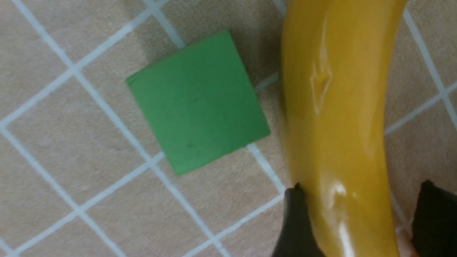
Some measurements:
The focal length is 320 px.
width check, the green cube vs 5 centimetres: is it wider
(Y/N)

N

What distance separates the green cube from the camera in cm?

10.6 centimetres

